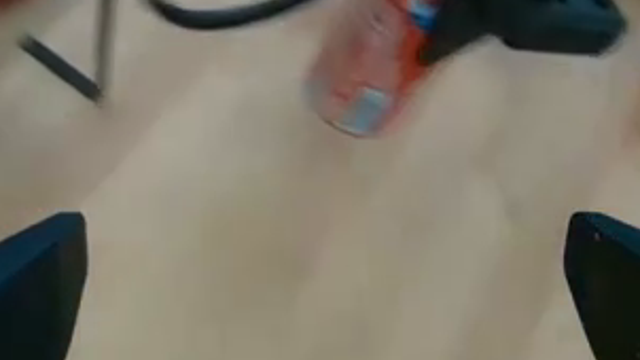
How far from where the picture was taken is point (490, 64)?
0.554m

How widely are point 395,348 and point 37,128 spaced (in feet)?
0.859

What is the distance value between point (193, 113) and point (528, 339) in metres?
0.266

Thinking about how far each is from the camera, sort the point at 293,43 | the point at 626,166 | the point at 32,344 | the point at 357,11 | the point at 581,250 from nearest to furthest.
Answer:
1. the point at 32,344
2. the point at 581,250
3. the point at 357,11
4. the point at 293,43
5. the point at 626,166

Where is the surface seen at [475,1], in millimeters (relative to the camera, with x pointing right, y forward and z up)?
(67, 299, 78)

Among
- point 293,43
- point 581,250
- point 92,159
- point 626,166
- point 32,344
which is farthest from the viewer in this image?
point 626,166

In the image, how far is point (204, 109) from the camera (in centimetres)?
45.8

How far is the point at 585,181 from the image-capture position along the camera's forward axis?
54.0 centimetres

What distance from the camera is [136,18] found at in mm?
466

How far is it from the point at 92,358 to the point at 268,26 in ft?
0.850

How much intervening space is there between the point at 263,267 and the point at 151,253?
2.75 inches

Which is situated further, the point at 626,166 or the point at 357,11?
the point at 626,166

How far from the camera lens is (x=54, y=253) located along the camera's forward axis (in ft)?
0.297

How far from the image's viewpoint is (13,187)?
397mm

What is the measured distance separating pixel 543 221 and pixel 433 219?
0.088 metres

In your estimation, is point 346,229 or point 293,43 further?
point 293,43

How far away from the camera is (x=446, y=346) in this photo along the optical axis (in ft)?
1.484

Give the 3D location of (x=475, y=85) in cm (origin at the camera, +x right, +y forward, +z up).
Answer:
(11.9, 54.0, 7.4)

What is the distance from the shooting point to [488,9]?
289 millimetres

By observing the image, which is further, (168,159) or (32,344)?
(168,159)

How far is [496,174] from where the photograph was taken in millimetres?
515

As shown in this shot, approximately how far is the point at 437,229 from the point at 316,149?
99 millimetres

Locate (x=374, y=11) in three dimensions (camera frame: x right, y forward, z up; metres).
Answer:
(0.028, 0.364, 0.090)
